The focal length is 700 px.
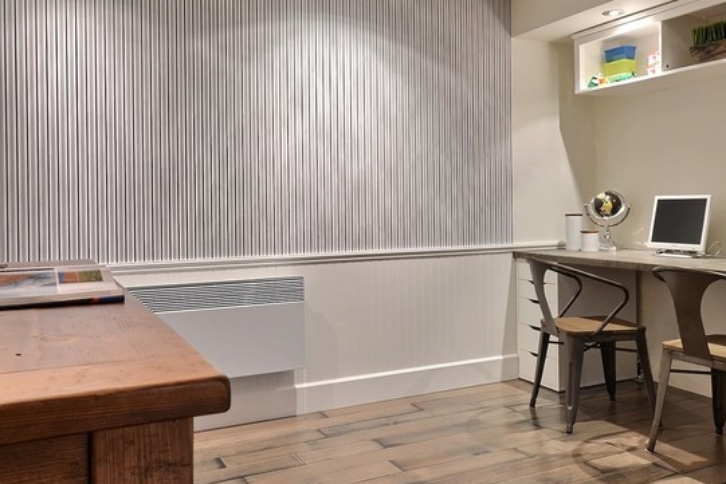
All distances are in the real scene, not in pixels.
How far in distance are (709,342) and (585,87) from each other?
1.95 metres

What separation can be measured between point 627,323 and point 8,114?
3207 mm

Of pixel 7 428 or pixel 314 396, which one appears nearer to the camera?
pixel 7 428

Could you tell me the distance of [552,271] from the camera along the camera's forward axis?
4.08m

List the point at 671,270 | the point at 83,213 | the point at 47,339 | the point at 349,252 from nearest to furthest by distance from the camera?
the point at 47,339
the point at 671,270
the point at 83,213
the point at 349,252

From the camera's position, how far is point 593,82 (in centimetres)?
438

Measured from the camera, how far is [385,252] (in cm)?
415

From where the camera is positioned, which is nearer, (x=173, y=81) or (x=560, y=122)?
(x=173, y=81)

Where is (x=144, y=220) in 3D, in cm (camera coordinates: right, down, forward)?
(-110, -12, 357)

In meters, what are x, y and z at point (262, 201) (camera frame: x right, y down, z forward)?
(-0.54, -0.23, 3.83)

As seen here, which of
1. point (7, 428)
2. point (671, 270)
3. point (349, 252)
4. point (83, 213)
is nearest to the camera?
point (7, 428)

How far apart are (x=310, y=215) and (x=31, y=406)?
10.6ft

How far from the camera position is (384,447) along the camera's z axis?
3323 millimetres

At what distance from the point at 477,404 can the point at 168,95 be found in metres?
2.37

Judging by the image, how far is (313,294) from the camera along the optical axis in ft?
13.0

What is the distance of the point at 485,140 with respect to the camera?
443 cm

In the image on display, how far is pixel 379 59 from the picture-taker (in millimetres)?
4090

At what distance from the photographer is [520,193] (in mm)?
4556

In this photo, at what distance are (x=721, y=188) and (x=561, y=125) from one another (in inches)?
45.6

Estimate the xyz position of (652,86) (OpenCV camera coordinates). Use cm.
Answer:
(176, -94, 410)

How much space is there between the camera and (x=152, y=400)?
2.51 feet

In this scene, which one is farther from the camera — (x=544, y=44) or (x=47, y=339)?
(x=544, y=44)

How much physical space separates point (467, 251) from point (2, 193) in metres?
2.58
